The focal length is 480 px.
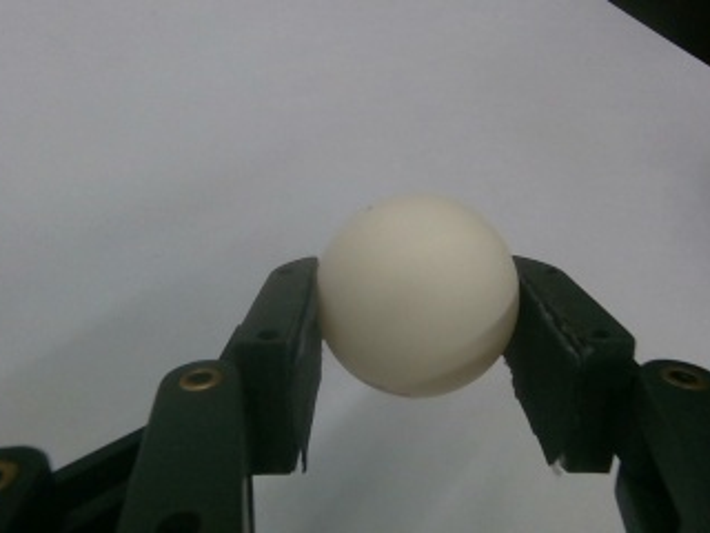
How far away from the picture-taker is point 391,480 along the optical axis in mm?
157

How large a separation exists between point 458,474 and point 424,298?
119 millimetres

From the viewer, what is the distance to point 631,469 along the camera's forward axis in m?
0.067

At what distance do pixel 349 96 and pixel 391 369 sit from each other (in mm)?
222

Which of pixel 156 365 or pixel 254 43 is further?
pixel 254 43

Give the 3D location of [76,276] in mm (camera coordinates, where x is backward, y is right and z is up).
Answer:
(-174, -99, -4)

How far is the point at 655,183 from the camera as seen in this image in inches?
11.53

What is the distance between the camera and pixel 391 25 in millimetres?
330

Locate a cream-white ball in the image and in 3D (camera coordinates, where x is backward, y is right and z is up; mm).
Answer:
(418, 294), at (-68, 9, -4)

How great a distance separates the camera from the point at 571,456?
73mm

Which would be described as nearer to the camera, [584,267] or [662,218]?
[584,267]

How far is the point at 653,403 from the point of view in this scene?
0.202 feet

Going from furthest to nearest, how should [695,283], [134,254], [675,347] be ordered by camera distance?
[695,283]
[675,347]
[134,254]

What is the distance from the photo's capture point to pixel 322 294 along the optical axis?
0.090m

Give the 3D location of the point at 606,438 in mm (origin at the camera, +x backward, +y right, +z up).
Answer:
(-72, 38, -26)

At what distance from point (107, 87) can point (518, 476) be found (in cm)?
24.5

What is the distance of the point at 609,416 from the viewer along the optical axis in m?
0.071

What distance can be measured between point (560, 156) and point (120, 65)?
0.247 m
